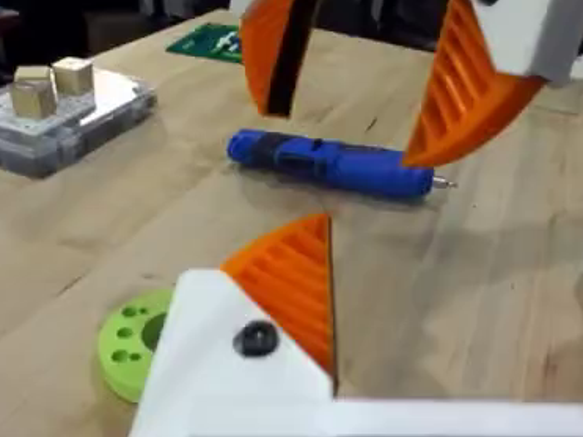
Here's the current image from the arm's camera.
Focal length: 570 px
Out of the spot at pixel (544, 293) and the spot at pixel (569, 63), the one further from the camera is the spot at pixel (544, 293).
The z-distance from the camera to the spot at pixel (492, 337) is 0.41 m.
The scene depth at the spot at pixel (409, 19) is 2.15 m.
From the viewpoint of this photo, the spot at pixel (245, 132) is 0.58 m away.
Measured from the camera, the spot at pixel (27, 184) is 0.54 m away.
The z-distance from the camera to the spot at pixel (272, 389) is 0.13 m.
Straight-line distance, the spot at pixel (544, 293) to the spot at pixel (569, 63): 0.31 m.
